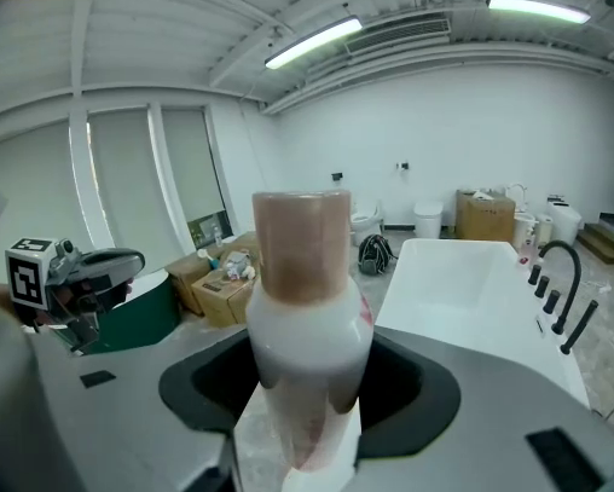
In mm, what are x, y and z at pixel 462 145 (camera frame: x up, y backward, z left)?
(1420, -1914, -2224)

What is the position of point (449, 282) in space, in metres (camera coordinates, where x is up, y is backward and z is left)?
(-0.265, -1.085, -0.998)

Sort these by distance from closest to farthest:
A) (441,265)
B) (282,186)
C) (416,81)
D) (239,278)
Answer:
(441,265), (239,278), (416,81), (282,186)

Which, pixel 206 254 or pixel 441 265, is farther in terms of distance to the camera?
pixel 206 254

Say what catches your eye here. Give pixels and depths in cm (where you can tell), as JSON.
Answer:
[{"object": "bottle", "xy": [303, 318]}, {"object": "bathtub", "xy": [467, 276], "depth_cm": 101.9}]

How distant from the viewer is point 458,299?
3.432 feet

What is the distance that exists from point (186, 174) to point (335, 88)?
8.918 feet

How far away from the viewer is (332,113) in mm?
2716

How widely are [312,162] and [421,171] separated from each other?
1.952 m

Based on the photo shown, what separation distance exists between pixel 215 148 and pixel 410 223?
11.099 ft

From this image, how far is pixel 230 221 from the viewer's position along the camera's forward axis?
2899 mm

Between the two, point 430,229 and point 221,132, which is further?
point 221,132

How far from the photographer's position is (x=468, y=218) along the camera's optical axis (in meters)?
1.733

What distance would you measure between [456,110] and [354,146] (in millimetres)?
1684

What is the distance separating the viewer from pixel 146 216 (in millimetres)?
1941

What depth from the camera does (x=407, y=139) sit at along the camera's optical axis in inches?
91.13

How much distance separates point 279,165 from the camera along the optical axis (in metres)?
3.451

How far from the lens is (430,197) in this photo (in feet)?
8.156
